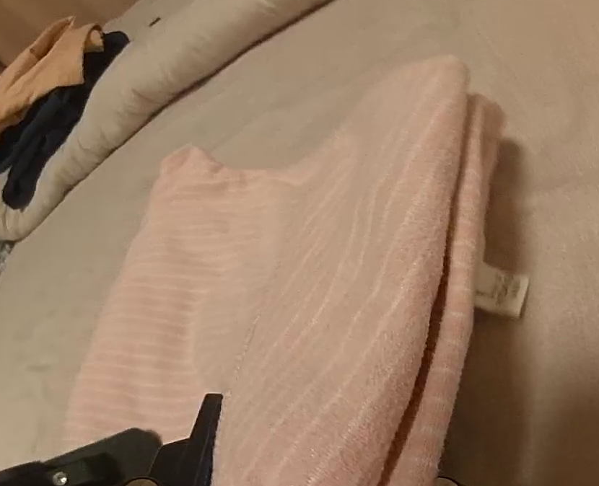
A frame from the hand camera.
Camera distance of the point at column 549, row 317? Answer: Roughly 11.0 centimeters.
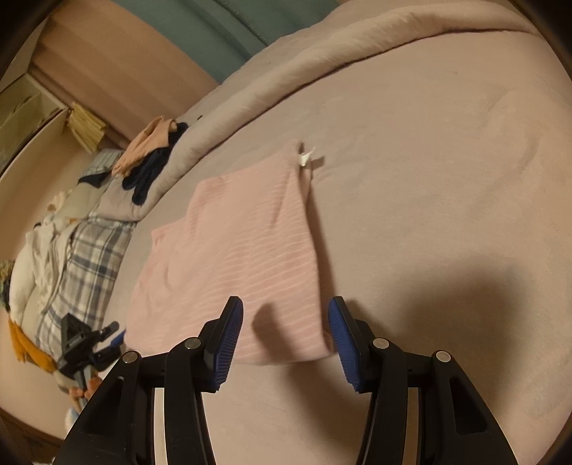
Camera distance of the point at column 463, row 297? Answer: Roughly 8.7 centimeters.
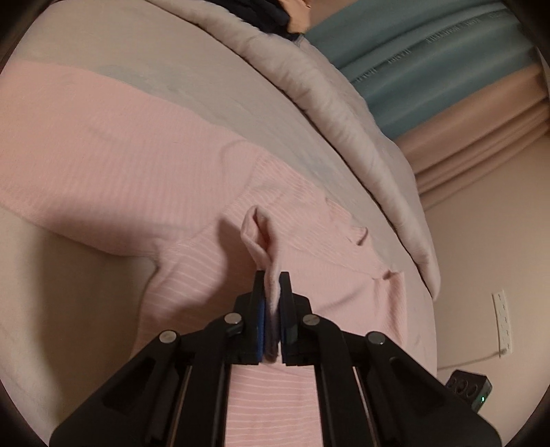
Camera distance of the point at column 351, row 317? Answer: Roughly 19.4 centimeters.
